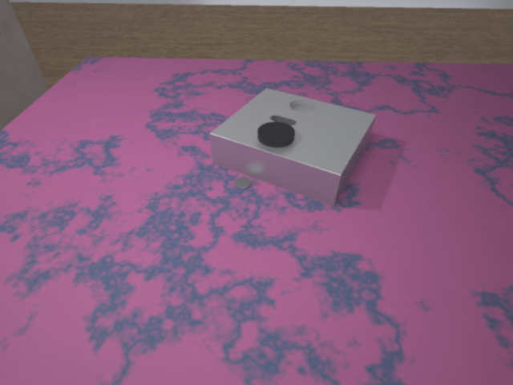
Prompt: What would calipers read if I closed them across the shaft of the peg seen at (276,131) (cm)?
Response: 4.6

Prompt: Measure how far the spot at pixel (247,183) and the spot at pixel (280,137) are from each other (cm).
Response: 7.0

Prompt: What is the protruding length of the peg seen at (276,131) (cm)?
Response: 0.9

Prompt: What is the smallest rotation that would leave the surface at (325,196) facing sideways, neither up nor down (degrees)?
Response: 0

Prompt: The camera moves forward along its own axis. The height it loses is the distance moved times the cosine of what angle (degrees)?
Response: 48

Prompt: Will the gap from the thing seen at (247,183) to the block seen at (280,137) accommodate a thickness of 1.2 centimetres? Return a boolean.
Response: False

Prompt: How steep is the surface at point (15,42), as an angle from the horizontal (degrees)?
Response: 90

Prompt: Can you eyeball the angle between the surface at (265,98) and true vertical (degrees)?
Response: 90

